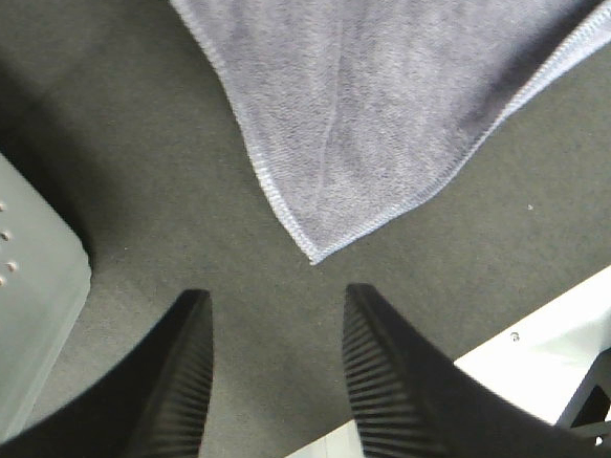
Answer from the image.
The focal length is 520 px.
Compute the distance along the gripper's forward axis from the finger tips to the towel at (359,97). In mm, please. 132
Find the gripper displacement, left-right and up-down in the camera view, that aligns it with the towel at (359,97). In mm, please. 41 to the right, 28 up
